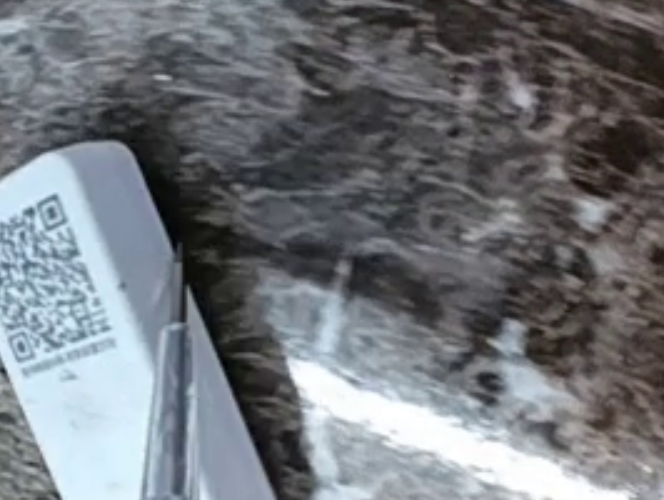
From this vantage point, how far off is pixel (233, 263)? (in cm) Number only.
15.5

Distance of pixel (575, 351) from the lens? (in cm) Number only.
13.7

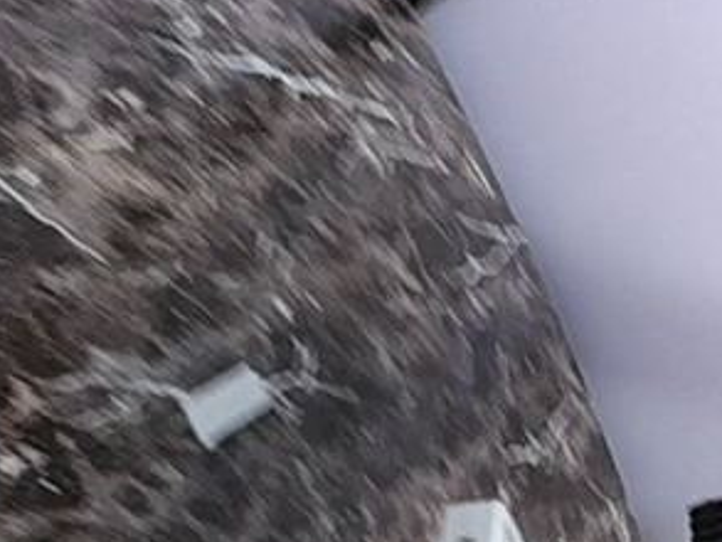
From this vantage point, how far off is pixel (617, 94)? (in cm) Number only.
86.5

Distance of pixel (205, 291) from the lens? (in cm) Number only.
49.2

